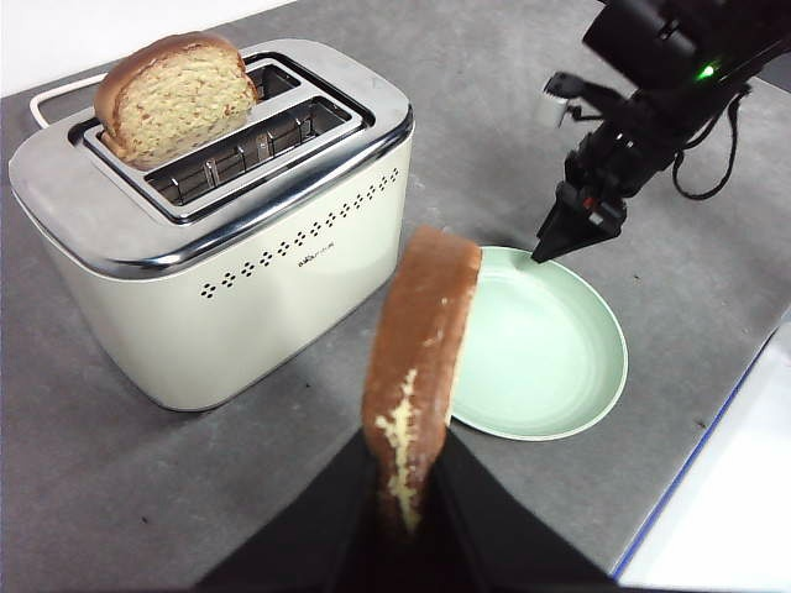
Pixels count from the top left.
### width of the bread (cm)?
Just about 1.5 cm.

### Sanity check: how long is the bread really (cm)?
close to 5.4 cm

